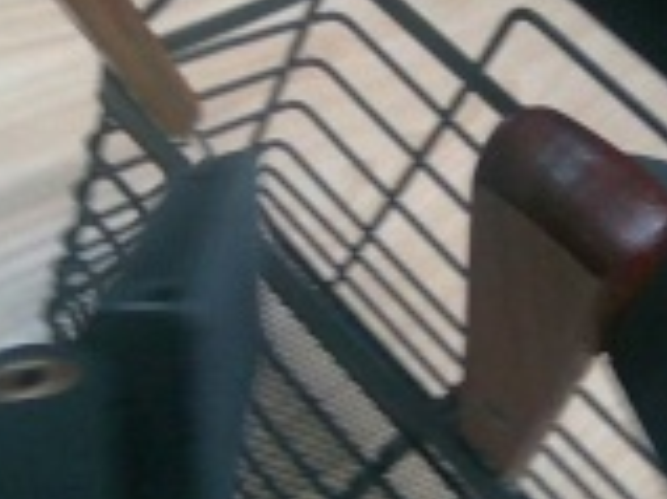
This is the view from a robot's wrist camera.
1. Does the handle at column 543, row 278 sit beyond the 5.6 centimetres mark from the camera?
Yep.
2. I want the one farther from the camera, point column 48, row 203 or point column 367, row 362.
Point column 48, row 203.
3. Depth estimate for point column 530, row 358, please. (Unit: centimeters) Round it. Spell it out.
Nine centimetres.
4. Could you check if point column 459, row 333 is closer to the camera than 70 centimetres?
Yep.
